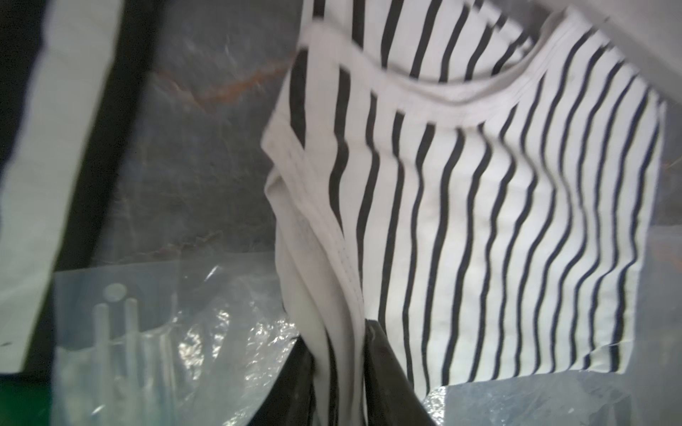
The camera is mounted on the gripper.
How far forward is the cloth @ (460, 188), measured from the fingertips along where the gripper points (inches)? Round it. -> 3 inches.
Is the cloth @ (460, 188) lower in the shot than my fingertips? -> No.
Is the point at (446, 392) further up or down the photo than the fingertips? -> Down.
